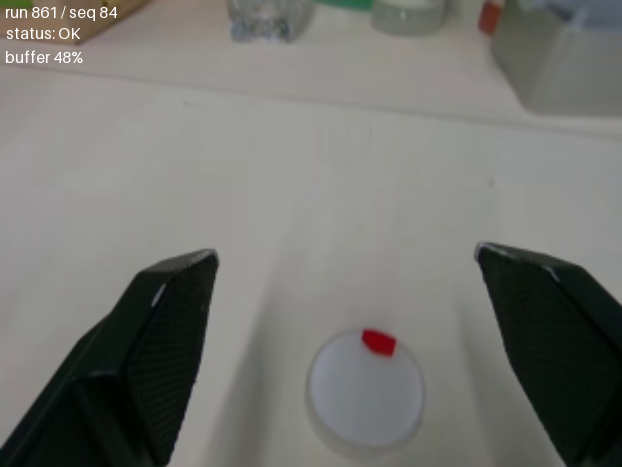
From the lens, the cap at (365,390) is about 12 centimeters away.
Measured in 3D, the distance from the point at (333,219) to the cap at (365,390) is 9 centimeters.
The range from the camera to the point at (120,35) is 33 centimeters.
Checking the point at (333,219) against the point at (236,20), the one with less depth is the point at (333,219).
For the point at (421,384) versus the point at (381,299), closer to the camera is the point at (421,384).
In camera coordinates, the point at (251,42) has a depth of 32 centimeters.
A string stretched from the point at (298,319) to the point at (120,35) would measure 32 centimeters.
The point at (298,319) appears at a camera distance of 15 centimeters.
